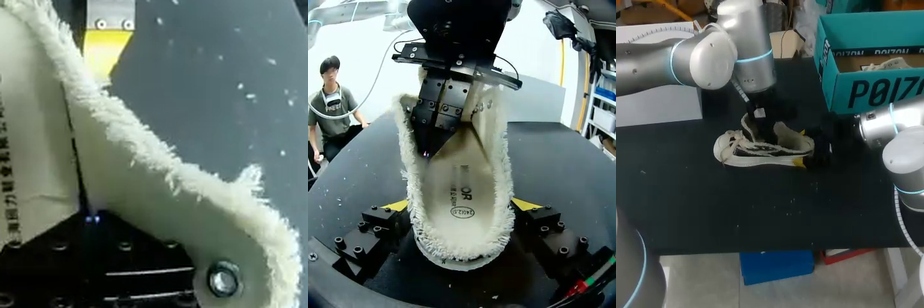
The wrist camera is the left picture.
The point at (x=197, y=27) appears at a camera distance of 18.6 cm.
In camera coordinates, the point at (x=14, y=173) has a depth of 10.9 cm.
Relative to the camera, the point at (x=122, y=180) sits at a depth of 9.5 cm.
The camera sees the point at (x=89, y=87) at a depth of 10.0 cm.
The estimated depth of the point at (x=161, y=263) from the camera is 8.1 cm.
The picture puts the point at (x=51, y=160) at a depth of 11.4 cm.
